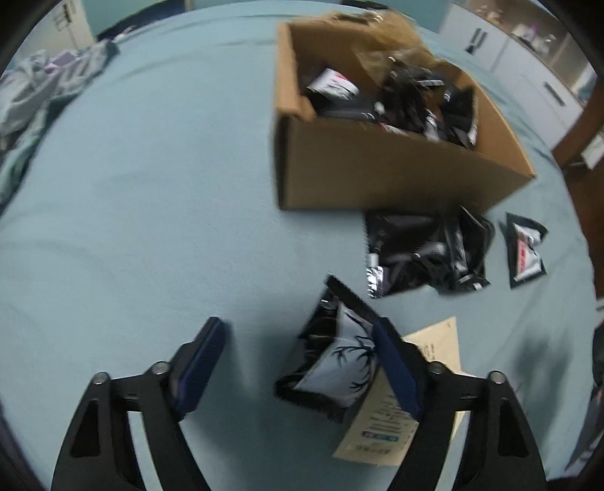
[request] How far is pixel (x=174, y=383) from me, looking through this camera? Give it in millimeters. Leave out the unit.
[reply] 63
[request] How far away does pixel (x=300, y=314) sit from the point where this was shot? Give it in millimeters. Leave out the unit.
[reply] 125
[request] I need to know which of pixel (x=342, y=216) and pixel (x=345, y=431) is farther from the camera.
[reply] pixel (x=342, y=216)
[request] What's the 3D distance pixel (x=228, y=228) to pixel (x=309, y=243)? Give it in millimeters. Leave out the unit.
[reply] 49
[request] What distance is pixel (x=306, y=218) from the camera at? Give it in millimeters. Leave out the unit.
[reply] 142
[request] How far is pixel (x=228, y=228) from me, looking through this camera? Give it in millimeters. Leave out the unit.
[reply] 136
